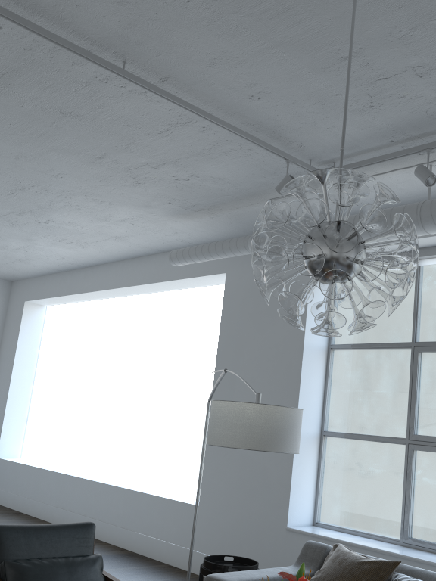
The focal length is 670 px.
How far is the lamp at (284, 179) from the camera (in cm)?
450.4
